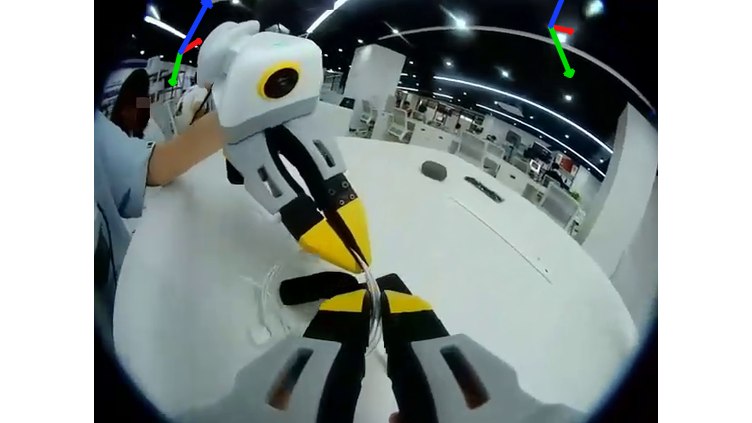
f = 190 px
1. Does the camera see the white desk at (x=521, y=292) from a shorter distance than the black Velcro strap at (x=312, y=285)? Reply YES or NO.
NO.
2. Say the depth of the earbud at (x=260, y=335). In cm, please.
About 9.8 cm.
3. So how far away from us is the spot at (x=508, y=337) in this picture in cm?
About 13.4 cm.
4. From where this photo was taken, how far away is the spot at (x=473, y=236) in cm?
About 29.3 cm.
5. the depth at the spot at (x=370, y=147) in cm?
About 60.4 cm.
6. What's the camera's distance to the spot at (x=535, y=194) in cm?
About 157.3 cm.
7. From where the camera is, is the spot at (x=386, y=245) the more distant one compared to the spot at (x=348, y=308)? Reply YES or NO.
YES.
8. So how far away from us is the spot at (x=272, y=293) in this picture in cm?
About 13.1 cm.
